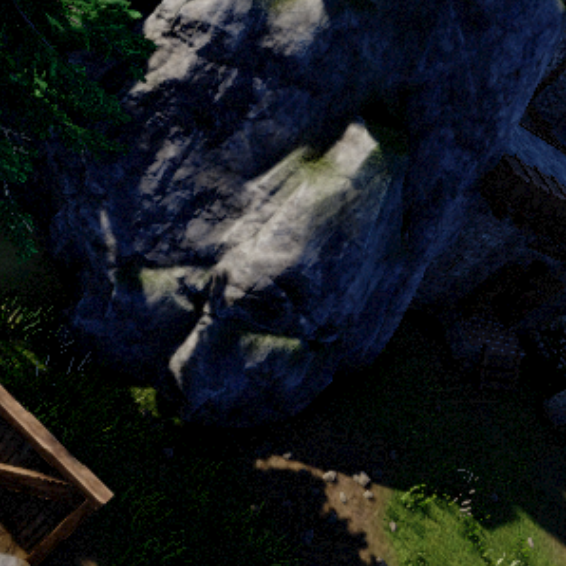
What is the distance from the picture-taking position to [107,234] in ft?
37.7

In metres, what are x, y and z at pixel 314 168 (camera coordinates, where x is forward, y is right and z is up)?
(11.32, 0.62, 2.22)

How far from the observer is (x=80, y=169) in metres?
11.1

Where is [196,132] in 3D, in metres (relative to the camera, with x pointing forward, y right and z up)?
(10.87, -1.49, 2.74)

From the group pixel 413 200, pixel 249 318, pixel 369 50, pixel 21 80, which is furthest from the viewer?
pixel 413 200

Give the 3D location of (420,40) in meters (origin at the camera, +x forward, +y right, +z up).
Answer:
(11.36, 2.74, 4.86)

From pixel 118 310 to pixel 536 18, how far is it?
10.5m

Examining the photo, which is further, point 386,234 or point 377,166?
point 386,234

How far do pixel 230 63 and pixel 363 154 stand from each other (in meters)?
2.88

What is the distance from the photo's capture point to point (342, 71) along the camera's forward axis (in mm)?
10892

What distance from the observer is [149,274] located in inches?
459

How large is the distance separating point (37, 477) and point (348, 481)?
24.9 feet

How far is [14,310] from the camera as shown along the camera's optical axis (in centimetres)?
1187

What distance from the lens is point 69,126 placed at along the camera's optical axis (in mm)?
9619

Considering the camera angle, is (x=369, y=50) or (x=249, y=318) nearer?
(x=369, y=50)

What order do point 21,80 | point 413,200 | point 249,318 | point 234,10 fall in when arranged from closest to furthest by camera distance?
point 21,80, point 234,10, point 249,318, point 413,200

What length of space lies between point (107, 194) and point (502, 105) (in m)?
8.60

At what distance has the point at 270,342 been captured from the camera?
12078mm

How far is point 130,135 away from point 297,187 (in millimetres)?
3052

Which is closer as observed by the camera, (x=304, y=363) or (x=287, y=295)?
(x=287, y=295)

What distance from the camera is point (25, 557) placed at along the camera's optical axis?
871cm

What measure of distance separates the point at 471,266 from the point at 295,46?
1020 cm

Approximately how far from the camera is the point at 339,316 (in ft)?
40.7
